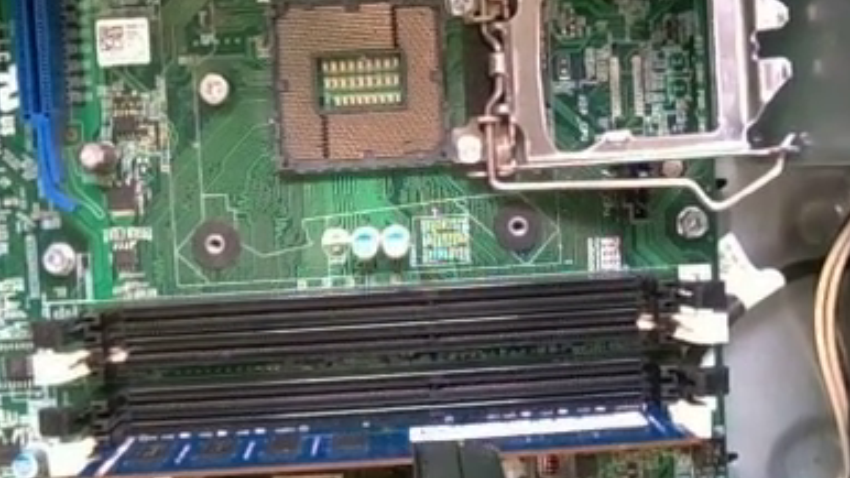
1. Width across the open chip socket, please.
~4.0 cm
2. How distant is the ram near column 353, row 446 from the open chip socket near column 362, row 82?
~8.6 cm
